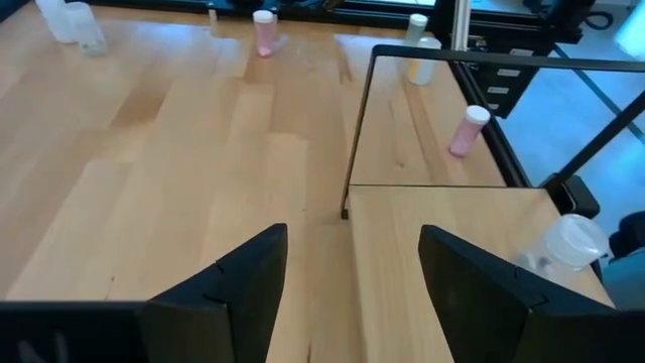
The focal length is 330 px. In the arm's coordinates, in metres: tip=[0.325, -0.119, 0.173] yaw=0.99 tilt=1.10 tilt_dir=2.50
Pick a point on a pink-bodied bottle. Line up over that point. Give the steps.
Pink-bodied bottle: pixel (478, 115)
Going straight down, the gripper lands: below the picture
Gap right in the picture ≈ 0.172 m
Gap up in the picture ≈ 0.242 m
Picture right, in the arm's axes = (cos(yaw), sin(yaw)) = (cos(0.99), sin(0.99)) = (0.549, 0.836)
Picture up, in the arm's axes = (-sin(yaw), cos(yaw)) = (-0.836, 0.549)
Move = gap right · picture right + gap up · picture up = 0.172 · (0.549, 0.836) + 0.242 · (-0.836, 0.549) = (-0.108, 0.277) m
Goal = tip + move = (0.325, -0.119) + (-0.108, 0.277) = (0.217, 0.158) m
Length of the move = √((-0.108)² + 0.277²) = 0.297 m
Lined up before the move (within 0.02 m)? 0.297 ≥ 0.02, so no
